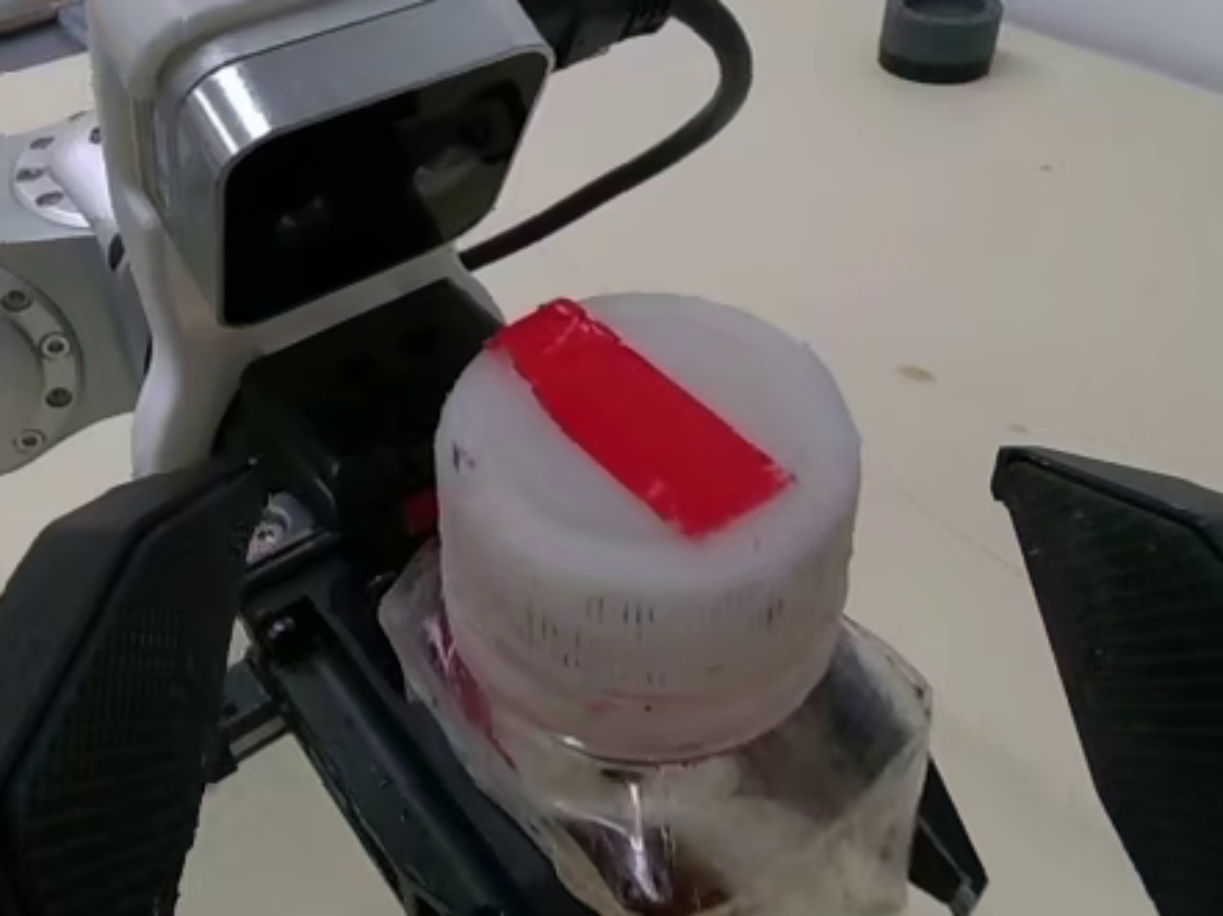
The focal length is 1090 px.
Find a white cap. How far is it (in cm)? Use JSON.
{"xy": [643, 640], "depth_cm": 9.4}
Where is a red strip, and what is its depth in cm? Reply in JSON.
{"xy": [651, 433], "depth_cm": 10.1}
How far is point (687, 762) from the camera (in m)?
0.10
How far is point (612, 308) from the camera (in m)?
0.11
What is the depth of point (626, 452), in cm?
10.0
